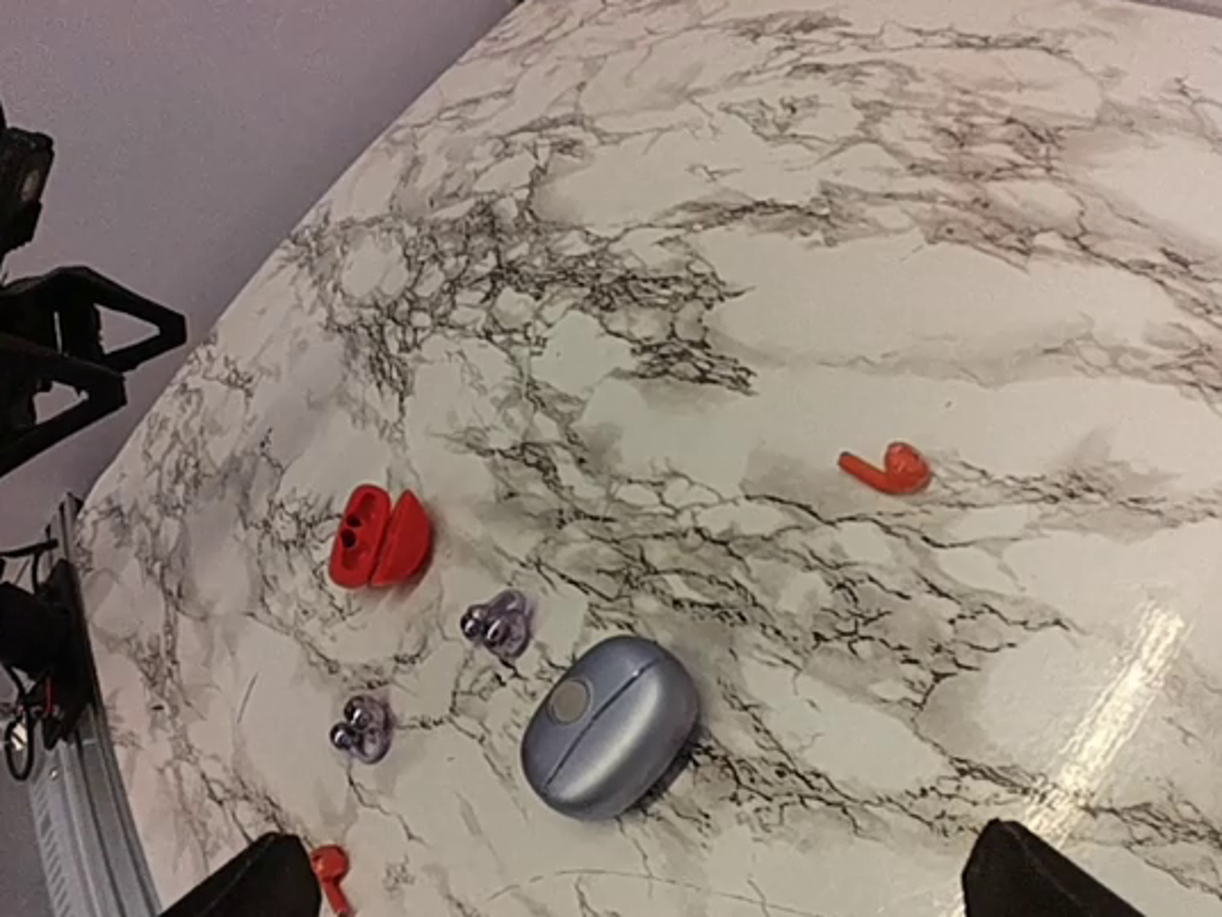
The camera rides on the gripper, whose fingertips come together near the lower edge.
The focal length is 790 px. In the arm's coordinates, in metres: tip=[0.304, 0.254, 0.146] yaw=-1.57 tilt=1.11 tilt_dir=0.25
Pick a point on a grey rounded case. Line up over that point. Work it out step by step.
Grey rounded case: at (607, 731)
Spot straight below the gripper: (857, 910)
Offset right in the image ≈ -0.065 m
Offset up in the image ≈ 0.059 m
Image right, in the arm's axes = (cos(yaw), sin(yaw)) = (cos(-1.57), sin(-1.57)) = (0.001, -1.000)
Image up, in the arm's axes = (-sin(yaw), cos(yaw)) = (1.000, 0.001)
Move = offset right × image right + offset up × image up = -0.065 × (0.001, -1.000) + 0.059 × (1.000, 0.001) = (0.059, 0.065) m
New position = tip + move = (0.304, 0.254) + (0.059, 0.065) = (0.363, 0.319) m
Distance to move = √(0.059² + 0.065²) = 0.088 m
Already lined up (within 0.02 m)? 0.088 ≥ 0.02, so no
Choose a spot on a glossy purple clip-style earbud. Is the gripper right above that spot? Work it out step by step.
Glossy purple clip-style earbud: at (498, 623)
Spot straight below the gripper: (857, 910)
Offset right in the image ≈ -0.127 m
Offset up in the image ≈ 0.116 m
Image right, in the arm's axes = (cos(yaw), sin(yaw)) = (cos(-1.57), sin(-1.57)) = (0.001, -1.000)
Image up, in the arm's axes = (-sin(yaw), cos(yaw)) = (1.000, 0.001)
Move = offset right × image right + offset up × image up = -0.127 × (0.001, -1.000) + 0.116 × (1.000, 0.001) = (0.116, 0.127) m
New position = tip + move = (0.304, 0.254) + (0.116, 0.127) = (0.420, 0.381) m
Distance to move = √(0.116² + 0.127²) = 0.172 m
Lined up (within 0.02 m)? 0.172 ≥ 0.02, so no
